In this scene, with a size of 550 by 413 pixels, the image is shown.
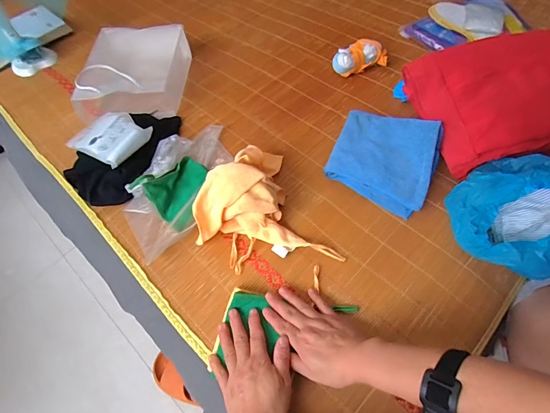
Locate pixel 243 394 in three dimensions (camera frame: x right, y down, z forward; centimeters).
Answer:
(-3.9, 23.3, 40.4)

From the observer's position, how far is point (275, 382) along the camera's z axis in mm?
405

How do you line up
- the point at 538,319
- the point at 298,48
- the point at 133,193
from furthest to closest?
the point at 298,48
the point at 133,193
the point at 538,319

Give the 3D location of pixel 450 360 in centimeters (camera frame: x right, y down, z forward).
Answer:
(18.0, 15.8, 32.2)

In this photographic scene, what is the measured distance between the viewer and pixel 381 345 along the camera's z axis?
0.383 metres

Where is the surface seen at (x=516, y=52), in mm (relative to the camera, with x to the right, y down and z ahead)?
(440, -281, 583)

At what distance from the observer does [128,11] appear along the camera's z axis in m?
1.087

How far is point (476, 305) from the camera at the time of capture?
1.550 feet

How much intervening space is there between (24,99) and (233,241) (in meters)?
0.692

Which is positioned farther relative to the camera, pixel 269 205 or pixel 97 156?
pixel 97 156

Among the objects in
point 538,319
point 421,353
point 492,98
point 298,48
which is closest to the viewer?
point 421,353

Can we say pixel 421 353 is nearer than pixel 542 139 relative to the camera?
Yes

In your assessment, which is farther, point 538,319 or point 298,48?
point 298,48

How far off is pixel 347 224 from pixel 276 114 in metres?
0.313

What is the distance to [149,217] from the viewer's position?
0.614 meters

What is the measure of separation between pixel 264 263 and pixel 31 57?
904 mm

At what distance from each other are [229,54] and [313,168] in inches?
18.13

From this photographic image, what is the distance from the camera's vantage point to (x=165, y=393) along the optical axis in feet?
2.961

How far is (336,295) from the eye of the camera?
497mm

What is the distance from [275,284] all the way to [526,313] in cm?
38.6

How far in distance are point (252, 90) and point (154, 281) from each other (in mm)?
484

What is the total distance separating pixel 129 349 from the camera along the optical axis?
96.6cm

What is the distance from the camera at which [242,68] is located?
0.848m
